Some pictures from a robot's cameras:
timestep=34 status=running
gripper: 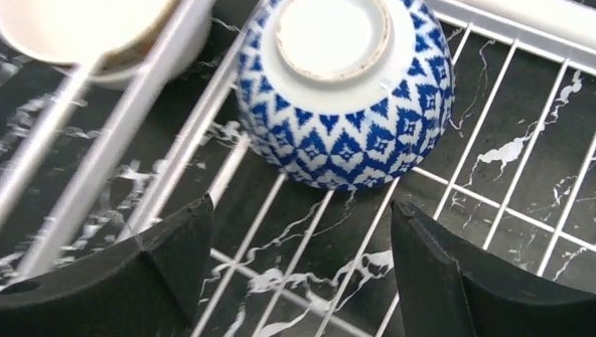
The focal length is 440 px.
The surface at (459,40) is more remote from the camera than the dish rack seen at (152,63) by 0.09 m.
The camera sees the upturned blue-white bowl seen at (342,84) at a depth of 0.18 m.
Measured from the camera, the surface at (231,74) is 0.24 m away.
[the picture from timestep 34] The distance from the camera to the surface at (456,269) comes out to 0.08 m.
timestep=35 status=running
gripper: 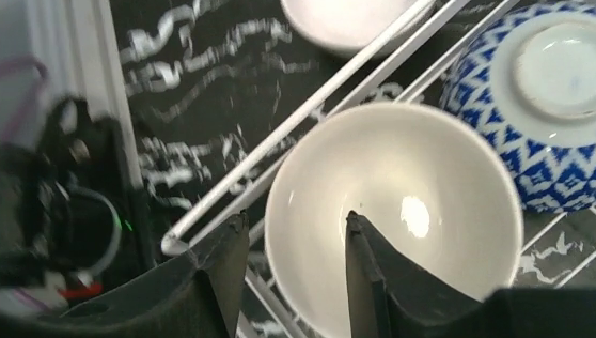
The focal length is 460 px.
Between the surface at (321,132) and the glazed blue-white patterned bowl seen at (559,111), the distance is 0.11 m.
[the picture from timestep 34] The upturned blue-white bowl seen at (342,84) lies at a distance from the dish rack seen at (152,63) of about 0.08 m.
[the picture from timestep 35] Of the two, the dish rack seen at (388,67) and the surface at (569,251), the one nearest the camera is the dish rack seen at (388,67).
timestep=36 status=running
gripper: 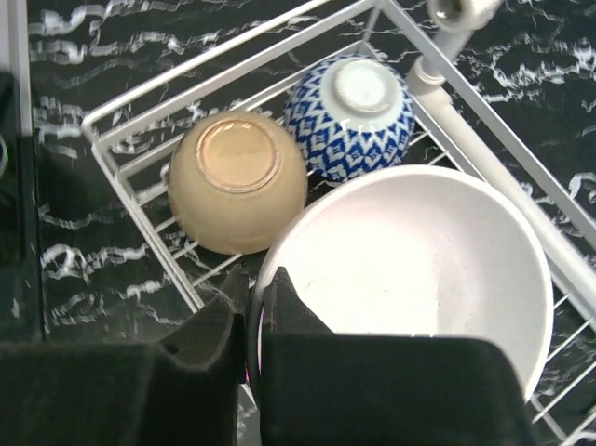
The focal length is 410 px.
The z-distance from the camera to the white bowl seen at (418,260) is 0.17 m.
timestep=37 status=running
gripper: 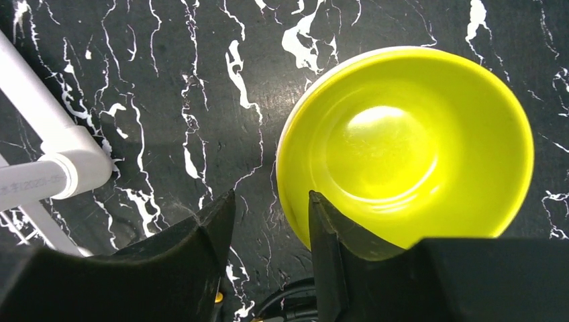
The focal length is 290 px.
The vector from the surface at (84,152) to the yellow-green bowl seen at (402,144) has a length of 0.23 m.
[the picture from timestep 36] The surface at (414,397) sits 0.03 m from the camera.
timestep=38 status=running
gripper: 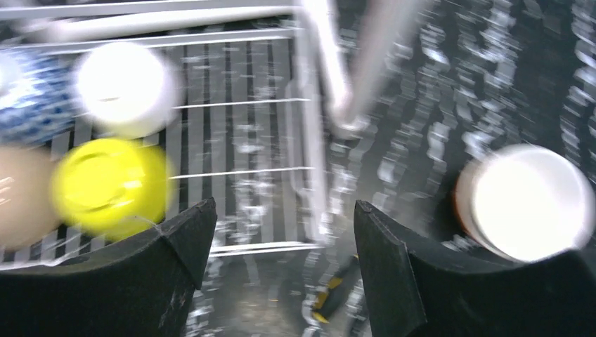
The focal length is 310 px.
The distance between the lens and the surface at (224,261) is 0.37 m.
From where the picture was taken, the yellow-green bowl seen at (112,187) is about 0.29 m away.
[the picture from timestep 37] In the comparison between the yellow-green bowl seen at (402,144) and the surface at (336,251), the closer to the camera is the surface at (336,251).
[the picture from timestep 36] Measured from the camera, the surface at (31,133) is 0.37 m away.
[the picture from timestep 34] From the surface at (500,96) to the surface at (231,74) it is 0.16 m.
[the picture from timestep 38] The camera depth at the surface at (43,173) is 0.31 m.
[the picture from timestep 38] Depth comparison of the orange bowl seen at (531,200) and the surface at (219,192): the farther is the surface at (219,192).
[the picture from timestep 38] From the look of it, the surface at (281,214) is 0.38 m from the camera.
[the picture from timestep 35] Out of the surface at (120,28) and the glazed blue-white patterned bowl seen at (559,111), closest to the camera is the glazed blue-white patterned bowl seen at (559,111).
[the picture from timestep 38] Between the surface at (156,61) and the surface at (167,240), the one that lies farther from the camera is the surface at (156,61).
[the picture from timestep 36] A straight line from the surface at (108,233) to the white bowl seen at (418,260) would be 0.29 m long.
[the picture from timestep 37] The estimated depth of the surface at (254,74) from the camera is 0.23 m.
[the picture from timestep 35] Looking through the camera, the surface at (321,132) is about 0.22 m away.
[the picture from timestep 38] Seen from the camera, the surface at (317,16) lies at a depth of 0.41 m.
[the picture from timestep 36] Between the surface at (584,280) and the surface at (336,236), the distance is 0.31 m.
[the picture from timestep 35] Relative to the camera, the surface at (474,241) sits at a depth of 0.21 m.
